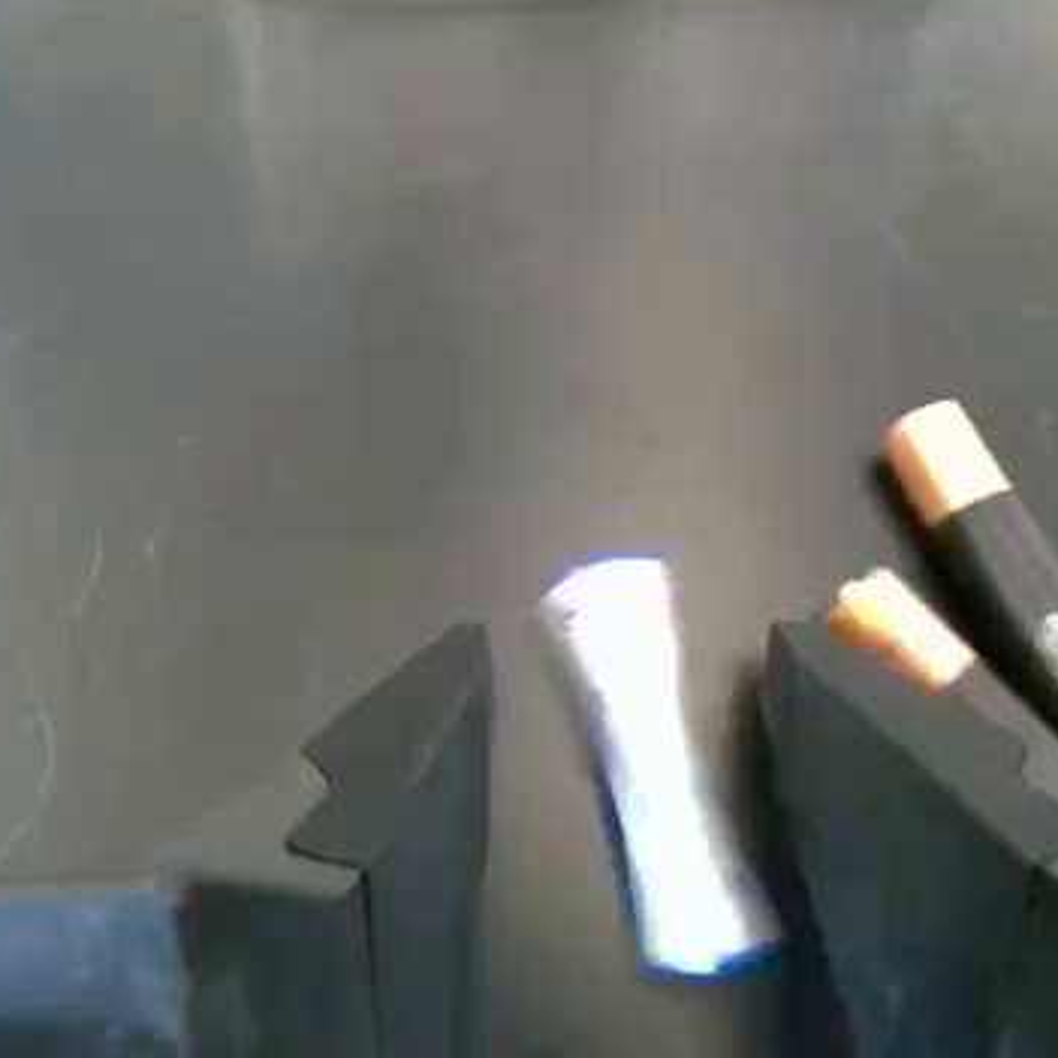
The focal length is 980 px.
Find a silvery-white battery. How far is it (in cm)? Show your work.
Pixel: (637, 770)
Edges: (596, 565), (718, 975)
Apparent size = sqrt((718 - 596)^2 + (975 - 565)^2) = 428 px
True size: about 4.6 cm
Depth = focal length * true size / apparent size = 980 * 4.6 / 428 = 10.5 cm
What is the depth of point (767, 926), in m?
0.10
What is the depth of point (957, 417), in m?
0.12
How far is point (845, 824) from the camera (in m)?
0.08
